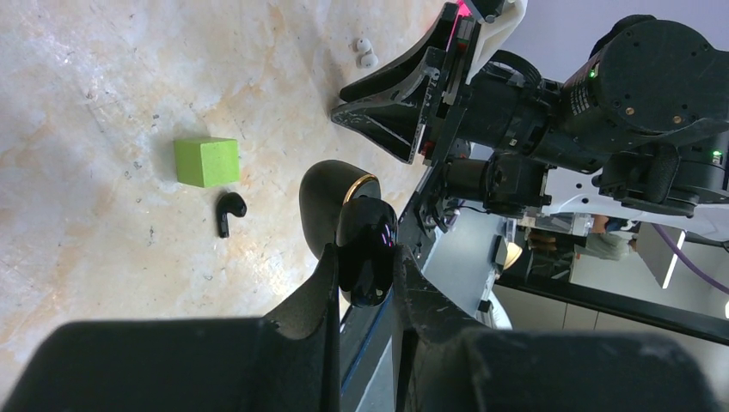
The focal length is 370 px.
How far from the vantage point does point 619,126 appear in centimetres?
18.6

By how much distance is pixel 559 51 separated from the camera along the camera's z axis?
2.159ft

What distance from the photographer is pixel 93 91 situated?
0.176 metres

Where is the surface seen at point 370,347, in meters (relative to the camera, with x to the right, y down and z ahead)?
(0.000, 0.174, 0.457)

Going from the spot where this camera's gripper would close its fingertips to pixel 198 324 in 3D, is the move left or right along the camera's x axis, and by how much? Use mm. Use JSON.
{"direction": "left", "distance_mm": 16}

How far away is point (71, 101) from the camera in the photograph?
16.9 cm

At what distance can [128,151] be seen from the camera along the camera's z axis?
0.193 meters

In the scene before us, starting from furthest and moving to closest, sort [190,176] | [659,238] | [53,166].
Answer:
[659,238]
[190,176]
[53,166]

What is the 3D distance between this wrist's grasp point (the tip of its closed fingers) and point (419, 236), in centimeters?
38.8

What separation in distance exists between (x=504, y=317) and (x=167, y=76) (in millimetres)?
3863

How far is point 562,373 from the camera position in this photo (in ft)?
0.105

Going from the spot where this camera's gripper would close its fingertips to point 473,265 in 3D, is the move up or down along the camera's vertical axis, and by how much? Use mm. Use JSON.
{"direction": "down", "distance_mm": 111}

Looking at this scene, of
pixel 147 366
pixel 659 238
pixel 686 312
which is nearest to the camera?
pixel 147 366

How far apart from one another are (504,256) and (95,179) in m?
0.996

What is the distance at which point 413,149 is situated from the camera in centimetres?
29.1

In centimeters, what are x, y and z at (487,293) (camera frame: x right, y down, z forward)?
(31.3, 23.5, 98.8)

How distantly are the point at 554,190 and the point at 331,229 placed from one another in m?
0.405

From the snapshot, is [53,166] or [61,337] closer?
[61,337]

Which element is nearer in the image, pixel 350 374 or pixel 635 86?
pixel 635 86

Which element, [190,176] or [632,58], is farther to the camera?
[190,176]

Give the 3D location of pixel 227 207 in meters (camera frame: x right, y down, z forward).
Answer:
(-0.094, 0.001, 0.243)

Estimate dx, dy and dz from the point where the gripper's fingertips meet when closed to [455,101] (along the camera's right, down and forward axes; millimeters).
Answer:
(53, -85, 85)

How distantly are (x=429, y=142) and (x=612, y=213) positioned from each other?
287 mm

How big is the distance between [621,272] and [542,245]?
83.5 centimetres

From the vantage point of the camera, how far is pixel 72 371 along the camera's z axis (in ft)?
0.102

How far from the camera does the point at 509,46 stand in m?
0.692

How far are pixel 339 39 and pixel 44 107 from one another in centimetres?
22.1
